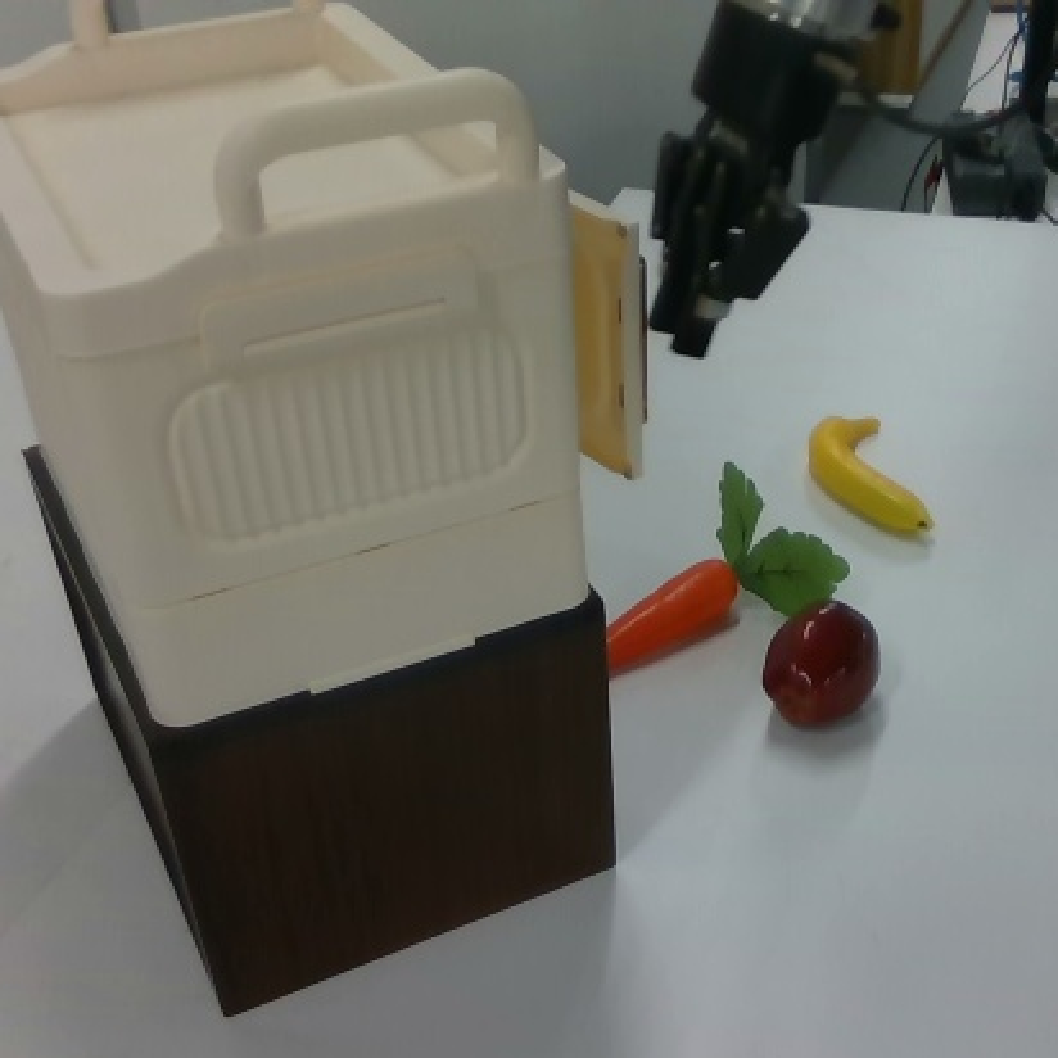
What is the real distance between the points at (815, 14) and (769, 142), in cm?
6.5
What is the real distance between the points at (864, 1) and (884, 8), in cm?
2.0
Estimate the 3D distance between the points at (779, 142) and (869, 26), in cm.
7.0
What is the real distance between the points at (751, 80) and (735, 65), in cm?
1.1
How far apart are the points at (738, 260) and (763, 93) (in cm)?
8.2
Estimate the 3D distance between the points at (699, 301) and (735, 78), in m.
0.117
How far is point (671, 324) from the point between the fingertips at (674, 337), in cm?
1.5
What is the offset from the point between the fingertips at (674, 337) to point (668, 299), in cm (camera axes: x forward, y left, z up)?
0.2, 0.3, 2.2
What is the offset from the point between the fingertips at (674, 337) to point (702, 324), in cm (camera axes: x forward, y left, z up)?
-3.1, -1.4, 0.1
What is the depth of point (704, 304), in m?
0.840
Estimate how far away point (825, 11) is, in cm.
76.0
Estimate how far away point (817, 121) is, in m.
0.801
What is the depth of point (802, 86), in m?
0.783
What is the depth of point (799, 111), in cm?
78.9
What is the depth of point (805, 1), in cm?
75.7
